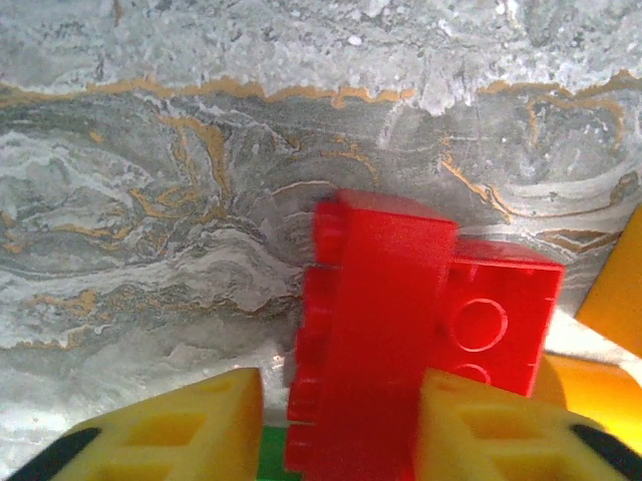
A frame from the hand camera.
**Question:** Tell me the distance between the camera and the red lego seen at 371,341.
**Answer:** 74 millimetres

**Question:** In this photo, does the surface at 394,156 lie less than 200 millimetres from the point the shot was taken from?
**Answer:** yes

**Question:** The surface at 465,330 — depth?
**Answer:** 91 millimetres

